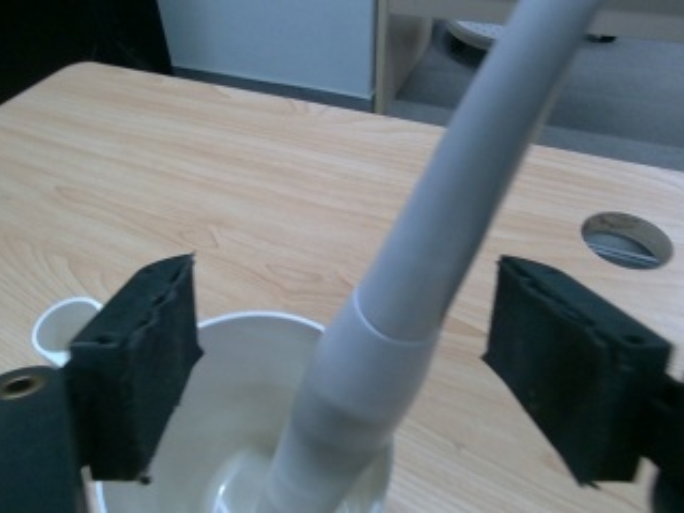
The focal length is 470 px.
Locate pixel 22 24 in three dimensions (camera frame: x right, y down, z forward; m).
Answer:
(-0.722, -0.526, 0.987)

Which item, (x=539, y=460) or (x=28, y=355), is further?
(x=28, y=355)

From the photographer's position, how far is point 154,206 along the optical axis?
12.80 inches

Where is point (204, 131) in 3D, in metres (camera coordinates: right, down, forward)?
(-0.119, -0.108, 0.391)

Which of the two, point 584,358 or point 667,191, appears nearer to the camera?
point 584,358

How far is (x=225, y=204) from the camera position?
1.067 feet

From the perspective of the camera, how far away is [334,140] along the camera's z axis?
0.38m

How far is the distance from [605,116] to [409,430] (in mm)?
1474

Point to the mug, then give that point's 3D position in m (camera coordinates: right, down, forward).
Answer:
(216, 362), at (-0.041, 0.035, 0.150)

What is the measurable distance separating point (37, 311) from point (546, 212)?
32.4 cm

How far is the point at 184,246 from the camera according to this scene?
0.974ft

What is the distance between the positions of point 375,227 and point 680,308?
0.565 ft

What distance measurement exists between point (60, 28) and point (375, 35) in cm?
79.5

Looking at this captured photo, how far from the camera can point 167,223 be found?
12.33 inches

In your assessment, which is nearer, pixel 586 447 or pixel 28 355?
pixel 586 447

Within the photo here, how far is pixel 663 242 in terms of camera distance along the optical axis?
298 mm

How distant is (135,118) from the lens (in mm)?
408

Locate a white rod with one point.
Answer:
(449, 182)

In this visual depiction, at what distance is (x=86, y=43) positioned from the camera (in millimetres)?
1151
